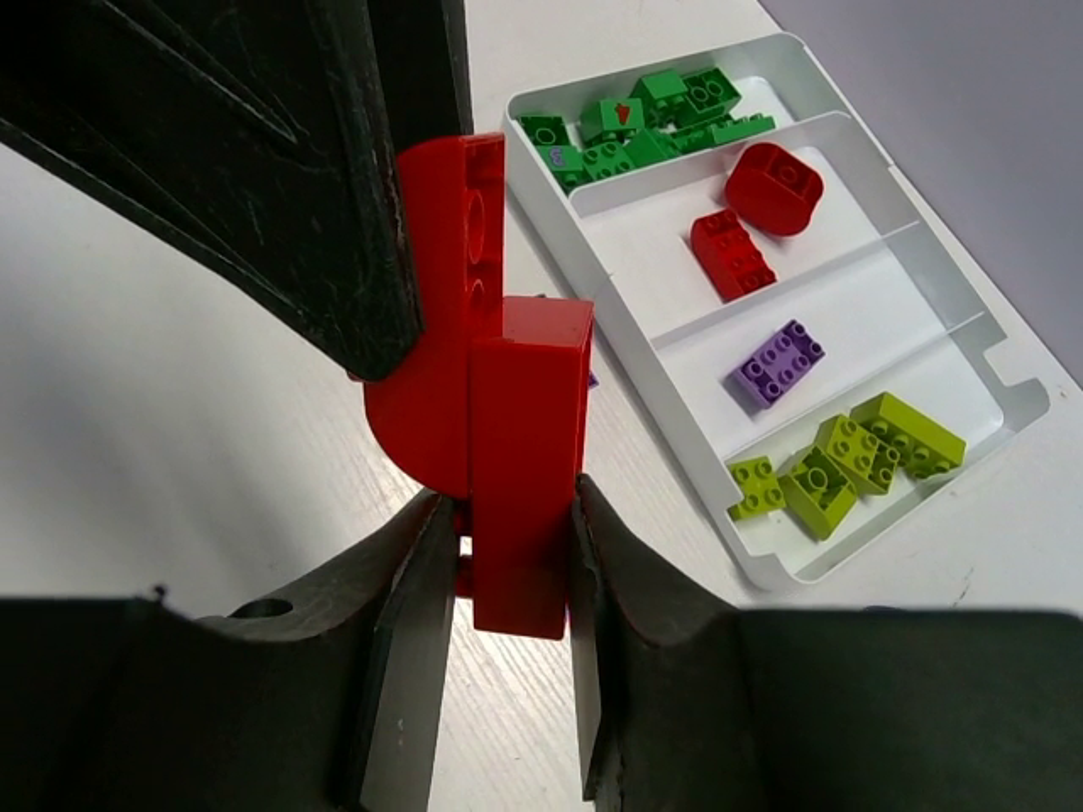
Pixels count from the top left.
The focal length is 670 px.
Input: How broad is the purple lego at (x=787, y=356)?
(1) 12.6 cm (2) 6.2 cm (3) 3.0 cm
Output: 3
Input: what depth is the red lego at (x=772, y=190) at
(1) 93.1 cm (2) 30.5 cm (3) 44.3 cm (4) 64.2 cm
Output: 3
